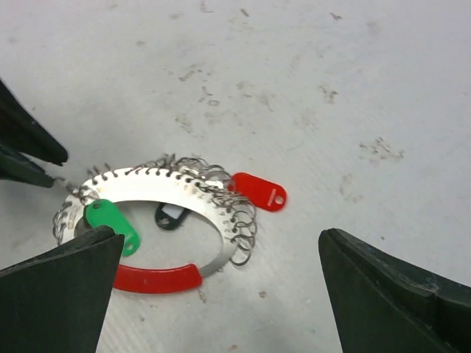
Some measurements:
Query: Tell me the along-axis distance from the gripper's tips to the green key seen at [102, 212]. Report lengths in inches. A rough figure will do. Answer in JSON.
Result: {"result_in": 3}
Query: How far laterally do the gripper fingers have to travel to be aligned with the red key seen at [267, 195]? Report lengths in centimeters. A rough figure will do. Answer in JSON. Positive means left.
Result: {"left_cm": -4}
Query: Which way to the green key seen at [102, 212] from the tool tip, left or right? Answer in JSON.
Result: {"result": "left"}
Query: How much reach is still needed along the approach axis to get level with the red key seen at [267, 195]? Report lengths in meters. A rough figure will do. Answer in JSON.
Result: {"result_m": 0.10}
